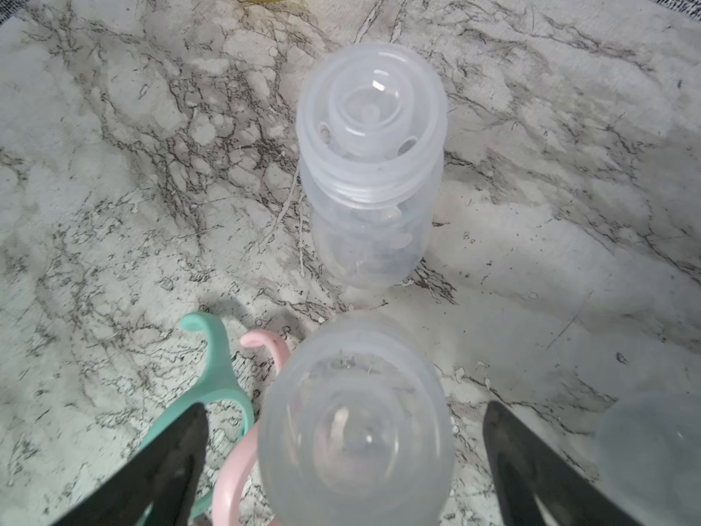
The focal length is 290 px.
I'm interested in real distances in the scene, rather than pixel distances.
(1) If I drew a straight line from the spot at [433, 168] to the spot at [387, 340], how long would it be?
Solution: About 0.056 metres.
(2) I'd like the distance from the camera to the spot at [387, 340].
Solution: 0.080 metres, roughly.
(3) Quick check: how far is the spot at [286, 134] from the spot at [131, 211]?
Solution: Looks like 0.149 metres.
